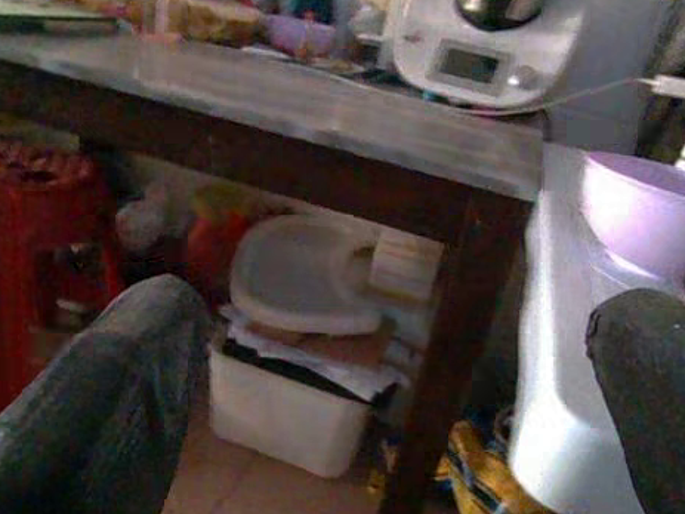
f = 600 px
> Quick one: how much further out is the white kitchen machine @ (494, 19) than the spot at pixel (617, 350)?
About 892 millimetres.
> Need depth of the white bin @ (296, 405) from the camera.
About 1055 millimetres.
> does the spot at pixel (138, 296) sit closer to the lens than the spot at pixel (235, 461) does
Yes.
